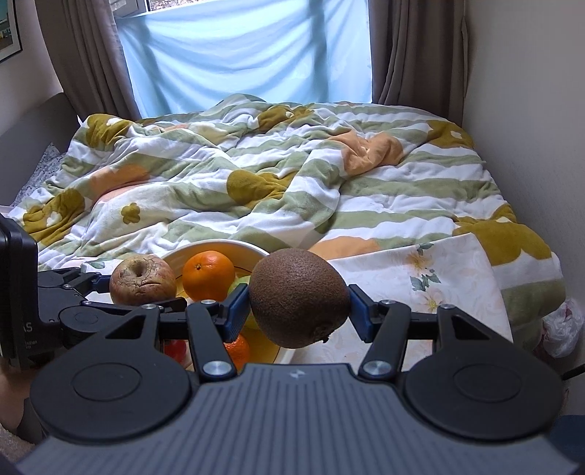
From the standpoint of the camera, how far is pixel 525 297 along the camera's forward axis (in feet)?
1.08

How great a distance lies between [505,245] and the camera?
0.38 meters

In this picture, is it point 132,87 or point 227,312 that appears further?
point 132,87

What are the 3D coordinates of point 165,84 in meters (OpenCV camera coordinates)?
(-0.723, -0.777, 1.239)

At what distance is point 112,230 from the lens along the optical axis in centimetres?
63.1

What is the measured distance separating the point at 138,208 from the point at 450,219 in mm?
773

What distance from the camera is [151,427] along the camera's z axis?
3.5 cm

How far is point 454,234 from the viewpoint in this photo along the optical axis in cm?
46.0

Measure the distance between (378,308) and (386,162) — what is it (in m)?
0.71

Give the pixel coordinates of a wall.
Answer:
[529,91]

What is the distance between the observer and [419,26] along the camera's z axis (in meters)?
0.84

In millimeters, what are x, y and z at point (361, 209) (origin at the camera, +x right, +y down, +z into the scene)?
(157, -37, 636)

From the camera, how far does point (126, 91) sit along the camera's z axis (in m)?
1.10

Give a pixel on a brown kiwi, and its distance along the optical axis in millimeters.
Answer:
[298,296], 111 millimeters

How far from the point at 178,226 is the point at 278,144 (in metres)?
0.43

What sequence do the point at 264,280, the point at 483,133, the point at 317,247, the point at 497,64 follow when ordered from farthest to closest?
the point at 483,133 > the point at 497,64 > the point at 317,247 > the point at 264,280

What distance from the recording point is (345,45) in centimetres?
109.8

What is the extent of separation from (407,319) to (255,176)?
0.63 meters

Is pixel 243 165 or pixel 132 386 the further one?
pixel 243 165
